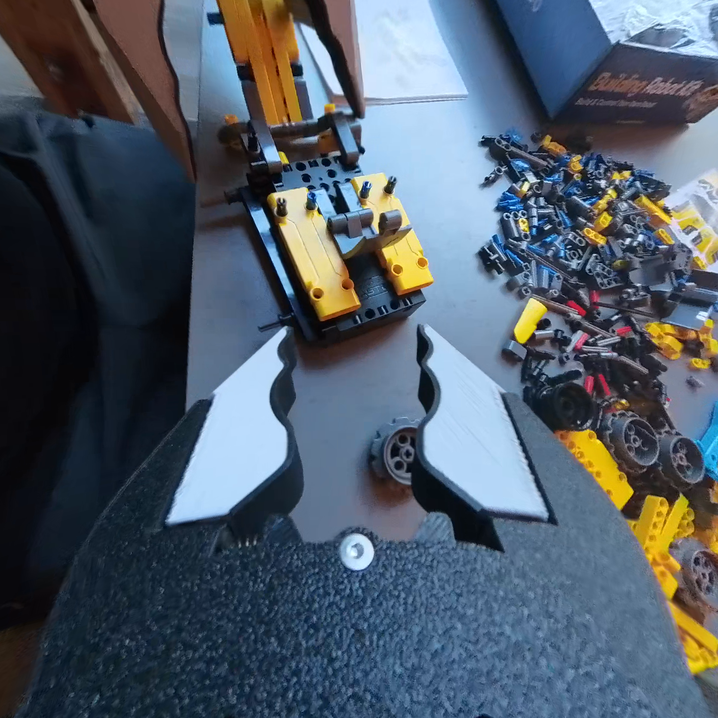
nearer item, the surface at 306,401 vs the surface at 112,252: The surface at 306,401
range to the surface at 308,205: 0.16 metres
measured depth of the surface at 180,306: 0.25 metres
the surface at 328,321 camera distance: 0.16 metres
estimated depth of the surface at 33,257: 0.20 metres
distance camera to the surface at 476,46: 0.28 metres
